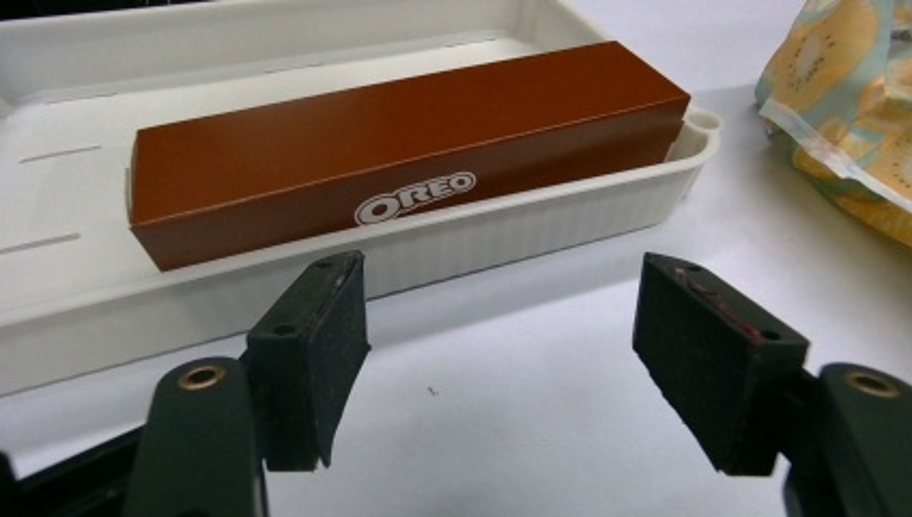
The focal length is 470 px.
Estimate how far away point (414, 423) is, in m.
0.146
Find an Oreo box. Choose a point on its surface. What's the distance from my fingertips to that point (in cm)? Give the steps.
Where the fingertips would meet: at (496, 289), depth ~ 11.4 cm
Oreo box: at (396, 151), depth ~ 14.8 cm
Forward = object depth - fingertip depth = 14.8 - 11.4 = 3.4 cm
Right of the fingertips ~ -2.8 cm
Down from the fingertips ~ -4.1 cm
Total distance = sqrt(forward**2 + right**2 + down**2) = sqrt(3.4**2 + (-2.8)**2 + (-4.1)**2) = 6.0 cm
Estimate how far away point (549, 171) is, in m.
0.171
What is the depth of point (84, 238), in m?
0.192
